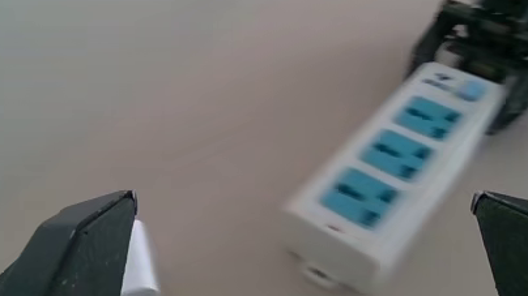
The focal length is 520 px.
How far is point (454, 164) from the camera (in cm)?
30.0
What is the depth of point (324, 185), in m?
0.284
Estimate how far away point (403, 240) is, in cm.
26.3
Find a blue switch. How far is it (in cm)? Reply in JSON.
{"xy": [471, 90], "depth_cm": 33.8}
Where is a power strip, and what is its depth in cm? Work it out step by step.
Position in the image: (361, 210)
Edges: (347, 142), (438, 204)
Size in pixels = √((438 - 347)² + (204 - 142)²) = 110 px
True size ≈ 6.2 cm
Depth = focal length × true size / size in pixels = 520 × 6.2 / 110 = 29.3 cm
